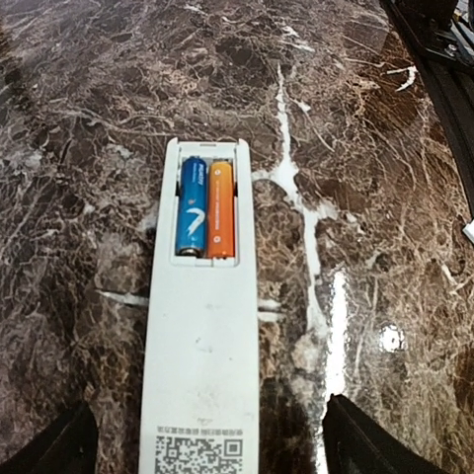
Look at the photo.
1. tcp to the remote control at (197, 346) along the approach axis, how far
Answer in inches. Answer in a sentence.
Along the tool axis, the remote control sits beyond the tool tip by 0.6 in.
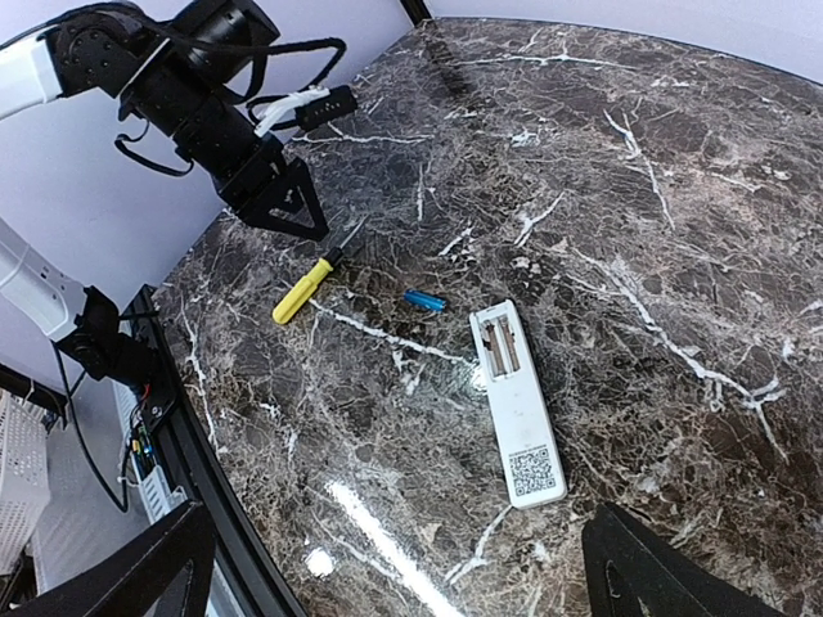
2. tcp to the slim white plastic remote control along the approach axis, how far
Answer in inches. Answer in a sentence.
Along the tool axis, the slim white plastic remote control sits beyond the tool tip by 6.4 in.
